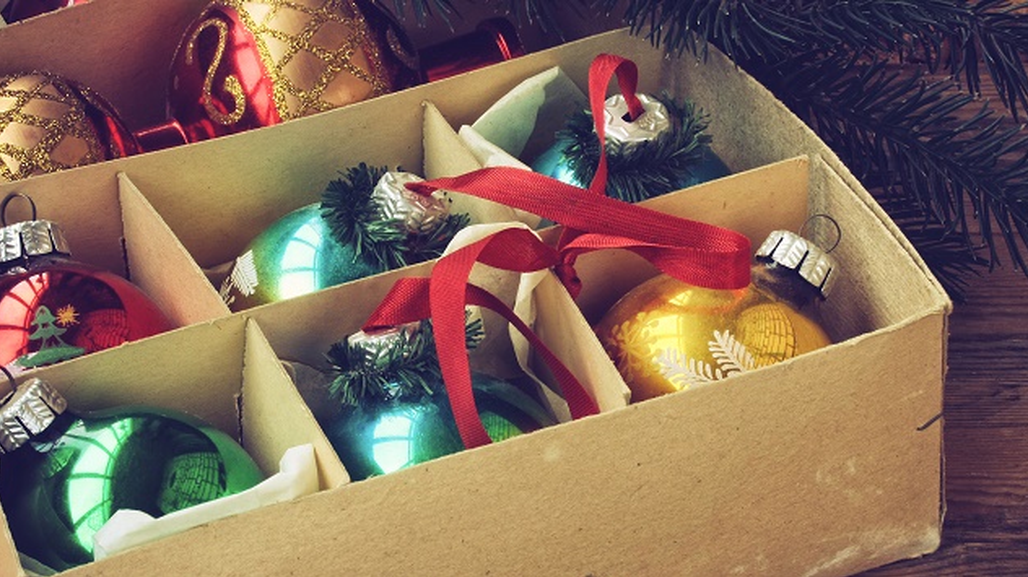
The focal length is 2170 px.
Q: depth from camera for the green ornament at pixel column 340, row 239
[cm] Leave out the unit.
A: 56.8
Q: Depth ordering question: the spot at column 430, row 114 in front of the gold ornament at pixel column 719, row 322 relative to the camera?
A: no
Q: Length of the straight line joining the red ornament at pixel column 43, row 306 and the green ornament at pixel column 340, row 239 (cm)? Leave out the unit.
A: 7.8
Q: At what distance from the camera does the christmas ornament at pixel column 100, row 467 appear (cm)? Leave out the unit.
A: 51.4
